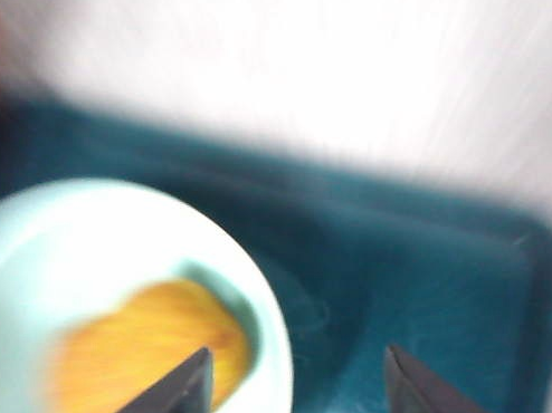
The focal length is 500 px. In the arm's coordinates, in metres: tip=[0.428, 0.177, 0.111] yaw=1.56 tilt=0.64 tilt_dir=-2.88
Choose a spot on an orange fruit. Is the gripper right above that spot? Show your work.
Orange fruit: pixel (142, 351)
Where the gripper would land: (337, 365)
Offset right in the image ≈ -0.060 m
Offset up in the image ≈ 0.004 m
Image right, in the arm's axes = (cos(yaw), sin(yaw)) = (cos(1.56), sin(1.56)) = (0.011, 1.000)
Image up, in the arm's axes = (-sin(yaw), cos(yaw)) = (-1.000, 0.011)
Move = offset right · image right + offset up · image up = -0.060 · (0.011, 1.000) + 0.004 · (-1.000, 0.011) = (-0.005, -0.060) m
New position = tip + move = (0.428, 0.177) + (-0.005, -0.060) = (0.423, 0.117) m
Distance to move = √((-0.005)² + (-0.060)²) = 0.060 m
Lined up (within 0.02 m)? 0.060 ≥ 0.02, so no
